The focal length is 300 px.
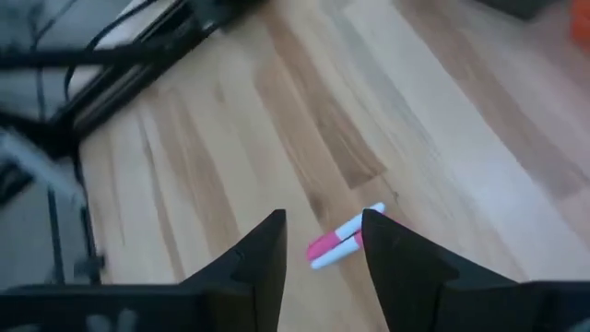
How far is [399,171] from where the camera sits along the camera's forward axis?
0.904 ft

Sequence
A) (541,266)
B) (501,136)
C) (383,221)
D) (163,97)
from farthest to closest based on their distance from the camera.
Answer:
(163,97)
(501,136)
(541,266)
(383,221)

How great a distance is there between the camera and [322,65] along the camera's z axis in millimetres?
330

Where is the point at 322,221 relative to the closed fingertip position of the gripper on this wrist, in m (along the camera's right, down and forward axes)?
(0.015, 0.035, 0.187)

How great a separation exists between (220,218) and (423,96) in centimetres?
25.0

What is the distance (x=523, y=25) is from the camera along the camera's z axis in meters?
0.256

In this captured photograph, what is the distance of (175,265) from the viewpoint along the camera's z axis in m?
0.360

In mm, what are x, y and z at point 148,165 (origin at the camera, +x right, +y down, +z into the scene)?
(-203, -2, 411)

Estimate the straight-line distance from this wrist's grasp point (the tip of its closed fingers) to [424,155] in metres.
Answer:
0.194

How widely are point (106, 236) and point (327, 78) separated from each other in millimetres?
370

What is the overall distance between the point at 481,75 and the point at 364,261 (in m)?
0.195

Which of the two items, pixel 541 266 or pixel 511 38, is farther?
pixel 511 38

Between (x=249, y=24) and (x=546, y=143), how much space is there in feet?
1.121

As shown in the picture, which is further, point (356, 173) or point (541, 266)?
point (356, 173)

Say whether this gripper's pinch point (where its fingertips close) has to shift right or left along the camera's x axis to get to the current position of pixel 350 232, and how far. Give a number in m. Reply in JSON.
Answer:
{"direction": "right", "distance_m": 0.039}

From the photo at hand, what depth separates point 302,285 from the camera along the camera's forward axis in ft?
0.958

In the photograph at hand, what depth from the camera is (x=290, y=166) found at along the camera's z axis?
1.056 feet

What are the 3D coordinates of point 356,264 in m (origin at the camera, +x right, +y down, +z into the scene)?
(0.055, 0.089, 0.275)

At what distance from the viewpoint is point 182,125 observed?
0.400 m

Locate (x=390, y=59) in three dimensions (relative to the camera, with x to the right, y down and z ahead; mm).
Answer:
(94, -108, 299)

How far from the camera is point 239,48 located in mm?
384

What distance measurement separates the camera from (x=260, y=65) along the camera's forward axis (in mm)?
365

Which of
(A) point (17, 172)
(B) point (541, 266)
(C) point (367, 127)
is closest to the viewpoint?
(B) point (541, 266)

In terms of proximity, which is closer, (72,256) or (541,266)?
(541,266)

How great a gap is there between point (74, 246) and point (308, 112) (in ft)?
1.313

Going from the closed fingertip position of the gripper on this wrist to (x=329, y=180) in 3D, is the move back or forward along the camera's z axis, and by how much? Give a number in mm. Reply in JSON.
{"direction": "forward", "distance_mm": 192}

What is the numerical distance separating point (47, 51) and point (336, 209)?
0.384 meters
